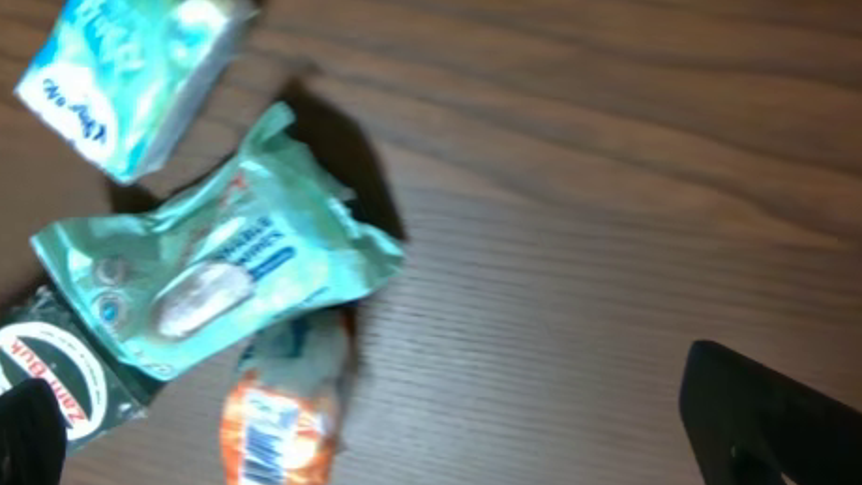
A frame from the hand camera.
Prompt: If you stuck a marker halfway between the packet at pixel [130, 60] and the barcode, which side of the marker would the barcode be on, left or right?
Response: right

Prompt: Looking through the back of a transparency of this image, is the barcode on the right or left of the packet at pixel [130, 60]?
Response: left

